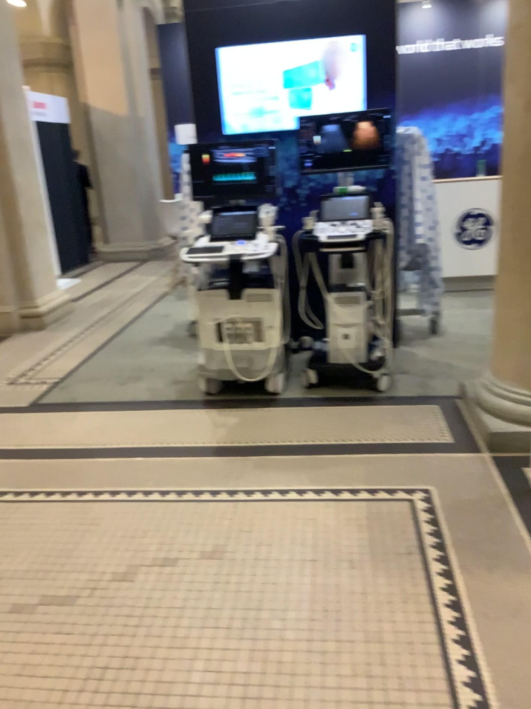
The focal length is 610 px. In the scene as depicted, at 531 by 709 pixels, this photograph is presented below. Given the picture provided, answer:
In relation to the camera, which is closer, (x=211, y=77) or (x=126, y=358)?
(x=211, y=77)

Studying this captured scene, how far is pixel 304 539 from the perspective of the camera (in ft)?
7.92

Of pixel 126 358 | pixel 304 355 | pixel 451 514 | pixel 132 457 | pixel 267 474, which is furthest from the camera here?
pixel 126 358

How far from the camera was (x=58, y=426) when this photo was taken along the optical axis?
142 inches

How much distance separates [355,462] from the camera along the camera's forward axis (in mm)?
2959

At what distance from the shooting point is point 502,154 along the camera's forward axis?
2.74 metres

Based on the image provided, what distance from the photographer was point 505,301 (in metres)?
2.95

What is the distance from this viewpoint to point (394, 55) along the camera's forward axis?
393 centimetres

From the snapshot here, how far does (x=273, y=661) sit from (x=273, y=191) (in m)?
2.73

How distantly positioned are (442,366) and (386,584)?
2203 mm

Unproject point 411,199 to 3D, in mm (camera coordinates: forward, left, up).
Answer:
(4205, -1017, 1075)

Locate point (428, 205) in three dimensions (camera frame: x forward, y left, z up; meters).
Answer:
(4.37, -1.18, 1.08)

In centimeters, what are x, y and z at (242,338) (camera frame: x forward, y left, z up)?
(394, 15, 10)

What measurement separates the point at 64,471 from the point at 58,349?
6.81 feet

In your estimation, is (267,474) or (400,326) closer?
(267,474)

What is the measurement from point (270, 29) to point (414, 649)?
3.77 m

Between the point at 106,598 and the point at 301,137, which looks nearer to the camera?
the point at 106,598

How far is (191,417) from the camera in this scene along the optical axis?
362cm

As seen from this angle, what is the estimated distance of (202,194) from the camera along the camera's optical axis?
3.79 meters

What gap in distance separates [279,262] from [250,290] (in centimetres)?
34

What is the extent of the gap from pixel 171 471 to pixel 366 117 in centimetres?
264

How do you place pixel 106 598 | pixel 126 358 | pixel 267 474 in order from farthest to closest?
pixel 126 358
pixel 267 474
pixel 106 598

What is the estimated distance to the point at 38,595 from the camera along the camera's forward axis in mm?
2196
